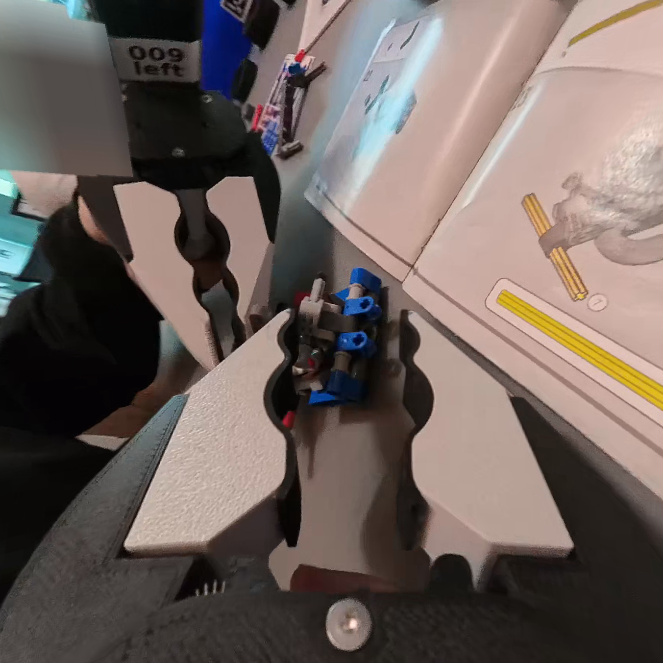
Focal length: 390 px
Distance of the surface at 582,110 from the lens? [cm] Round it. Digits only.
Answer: 11
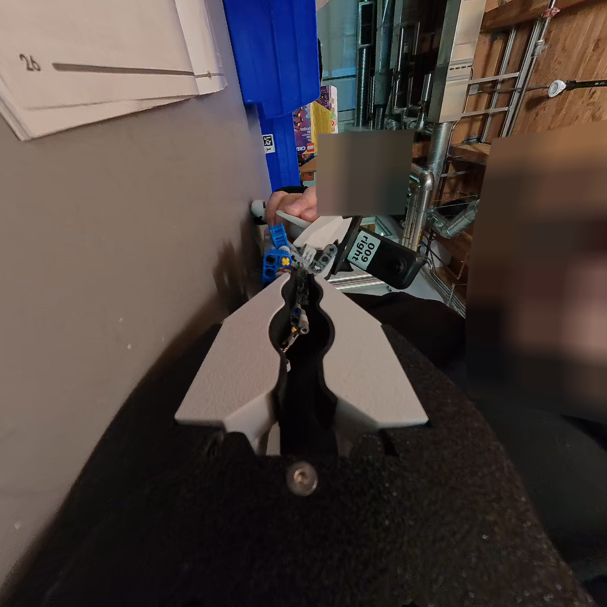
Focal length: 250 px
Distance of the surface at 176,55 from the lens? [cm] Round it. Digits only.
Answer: 10
